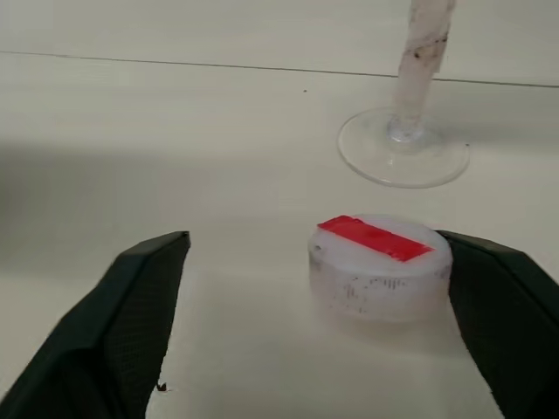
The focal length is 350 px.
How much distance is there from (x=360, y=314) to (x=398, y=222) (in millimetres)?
28

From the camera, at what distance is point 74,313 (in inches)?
2.39

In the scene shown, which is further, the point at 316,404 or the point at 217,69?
the point at 217,69

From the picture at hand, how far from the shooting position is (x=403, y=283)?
0.08m

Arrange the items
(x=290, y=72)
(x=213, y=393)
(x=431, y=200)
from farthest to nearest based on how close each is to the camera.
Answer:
(x=290, y=72)
(x=431, y=200)
(x=213, y=393)

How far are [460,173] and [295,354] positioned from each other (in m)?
0.13

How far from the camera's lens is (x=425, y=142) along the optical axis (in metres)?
0.18

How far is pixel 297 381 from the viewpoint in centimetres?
8.4

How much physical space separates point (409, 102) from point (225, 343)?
0.14 meters

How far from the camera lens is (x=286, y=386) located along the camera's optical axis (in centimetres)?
8.3

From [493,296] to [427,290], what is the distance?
0.01 meters

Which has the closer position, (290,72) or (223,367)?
(223,367)

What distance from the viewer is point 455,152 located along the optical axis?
0.17 metres

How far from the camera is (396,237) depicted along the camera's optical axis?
0.295ft

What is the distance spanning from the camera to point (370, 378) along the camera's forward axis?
0.261 ft

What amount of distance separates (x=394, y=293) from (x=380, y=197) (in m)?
0.08

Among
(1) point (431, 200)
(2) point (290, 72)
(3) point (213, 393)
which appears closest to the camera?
(3) point (213, 393)

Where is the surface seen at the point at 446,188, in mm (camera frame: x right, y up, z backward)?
(79, 11, -160)

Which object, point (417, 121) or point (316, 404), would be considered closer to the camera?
point (316, 404)

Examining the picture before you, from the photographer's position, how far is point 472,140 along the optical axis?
0.586 ft

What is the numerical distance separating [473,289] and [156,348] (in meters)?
0.07

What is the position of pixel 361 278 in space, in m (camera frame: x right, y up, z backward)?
(0.020, -0.016, -0.083)

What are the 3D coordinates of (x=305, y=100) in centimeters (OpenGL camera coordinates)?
(1.8, 6.9, -21.1)
